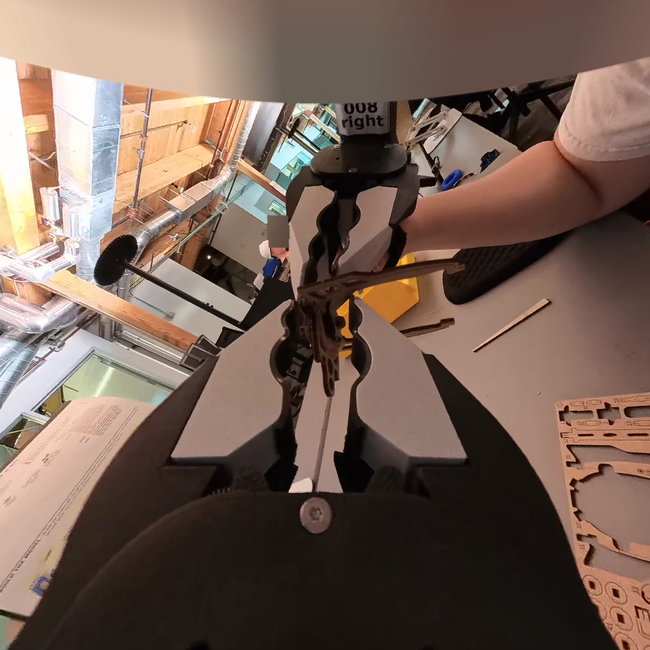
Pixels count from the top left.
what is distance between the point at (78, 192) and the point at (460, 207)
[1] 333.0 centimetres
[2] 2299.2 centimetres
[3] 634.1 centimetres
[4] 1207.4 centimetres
[1] 333.0 centimetres
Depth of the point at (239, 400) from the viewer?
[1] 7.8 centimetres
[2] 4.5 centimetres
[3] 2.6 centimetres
[1] 7.8 centimetres
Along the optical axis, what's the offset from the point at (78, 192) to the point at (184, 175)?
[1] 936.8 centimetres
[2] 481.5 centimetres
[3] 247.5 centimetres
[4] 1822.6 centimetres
[3] 247.5 centimetres
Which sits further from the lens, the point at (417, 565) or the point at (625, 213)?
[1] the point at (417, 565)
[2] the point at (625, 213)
[2] the point at (625, 213)
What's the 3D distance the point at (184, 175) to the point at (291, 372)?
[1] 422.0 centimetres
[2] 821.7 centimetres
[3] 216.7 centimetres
[1] 422.0 centimetres
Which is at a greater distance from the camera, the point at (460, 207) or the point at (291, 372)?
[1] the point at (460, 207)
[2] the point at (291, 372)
[2] the point at (291, 372)
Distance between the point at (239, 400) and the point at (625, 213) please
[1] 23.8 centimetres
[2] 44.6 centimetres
[2] 44.6 centimetres
